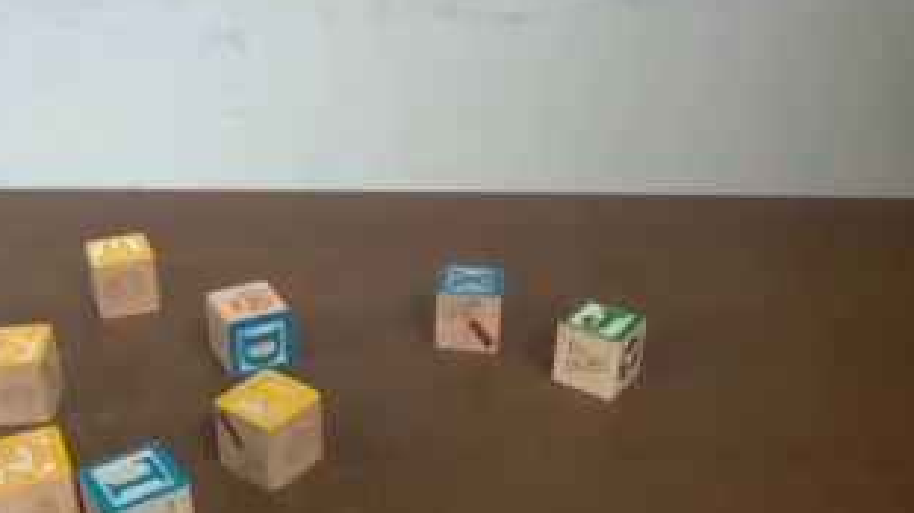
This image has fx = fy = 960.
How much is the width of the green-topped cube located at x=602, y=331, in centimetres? Somewhere near 3.6 centimetres.
